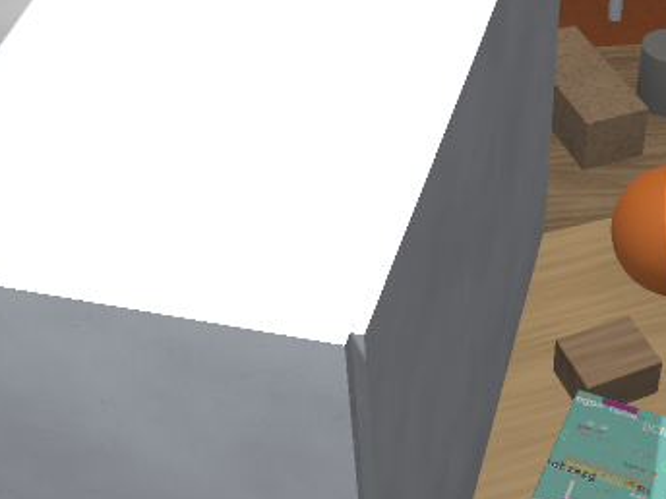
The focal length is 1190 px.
The Euclidean distance from the spot at <196, 103> to the block at <608, 362> measures 11.9 inches.
The block at <608, 362> lies at roughly 23.4 inches from the camera.
The spot at <601, 451> appears at a camera distance of 21.7 inches.
